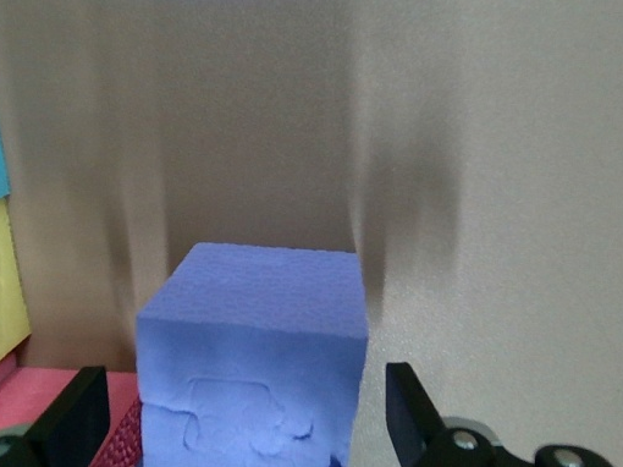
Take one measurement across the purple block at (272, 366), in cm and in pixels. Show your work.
Real size ≈ 5.7 cm
Endpoints: (138, 366), (362, 366)
Size in the image = 362 − 138 = 224 px
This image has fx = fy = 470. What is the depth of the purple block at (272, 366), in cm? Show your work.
Depth = focal length × real size / size in the image = 470 × 5.7 / 224 = 12.0 cm
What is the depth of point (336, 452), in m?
0.122
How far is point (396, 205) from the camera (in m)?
0.166
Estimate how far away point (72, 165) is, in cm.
17.5
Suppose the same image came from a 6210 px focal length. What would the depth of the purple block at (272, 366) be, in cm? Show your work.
Depth = focal length × real size / size in the image = 6210 × 5.7 / 224 = 158.0 cm
